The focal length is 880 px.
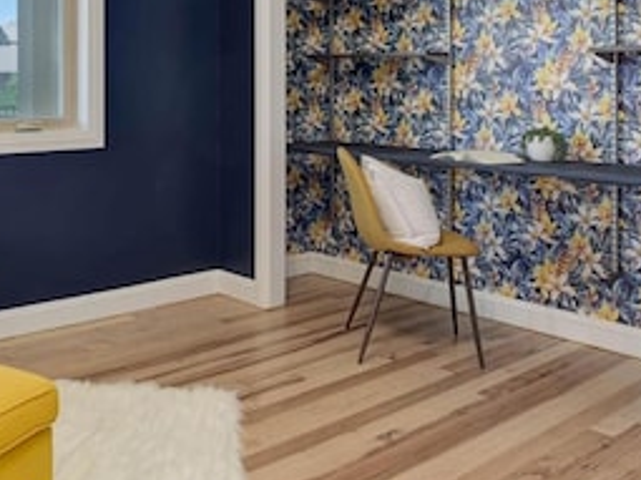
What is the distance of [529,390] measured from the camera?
136 inches

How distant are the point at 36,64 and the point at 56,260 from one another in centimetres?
90

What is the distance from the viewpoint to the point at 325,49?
193 inches

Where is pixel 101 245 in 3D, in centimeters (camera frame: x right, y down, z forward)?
(-102, 3, 404)

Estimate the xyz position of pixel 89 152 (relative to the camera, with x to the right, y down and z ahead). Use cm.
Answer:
(-106, -40, 392)

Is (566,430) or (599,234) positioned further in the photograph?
(599,234)

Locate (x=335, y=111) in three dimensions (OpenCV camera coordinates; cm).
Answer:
(7, -71, 493)

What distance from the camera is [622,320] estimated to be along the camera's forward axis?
4.01 meters

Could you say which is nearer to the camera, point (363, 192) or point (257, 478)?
point (257, 478)

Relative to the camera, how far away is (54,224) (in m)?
3.83

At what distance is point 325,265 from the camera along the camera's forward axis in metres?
5.07

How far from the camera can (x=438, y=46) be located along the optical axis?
442cm

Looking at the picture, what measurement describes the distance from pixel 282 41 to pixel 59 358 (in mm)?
1834

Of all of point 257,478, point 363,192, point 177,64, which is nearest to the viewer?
point 257,478

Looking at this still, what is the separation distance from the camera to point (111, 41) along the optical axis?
393cm

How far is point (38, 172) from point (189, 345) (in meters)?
1.00

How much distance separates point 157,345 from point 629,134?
2122 millimetres

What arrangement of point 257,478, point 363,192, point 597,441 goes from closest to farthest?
1. point 257,478
2. point 597,441
3. point 363,192

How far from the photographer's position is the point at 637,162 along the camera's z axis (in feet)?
12.7

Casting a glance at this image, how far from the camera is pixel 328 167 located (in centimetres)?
501

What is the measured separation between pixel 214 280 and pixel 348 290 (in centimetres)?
71

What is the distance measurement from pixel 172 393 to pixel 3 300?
1.02 meters
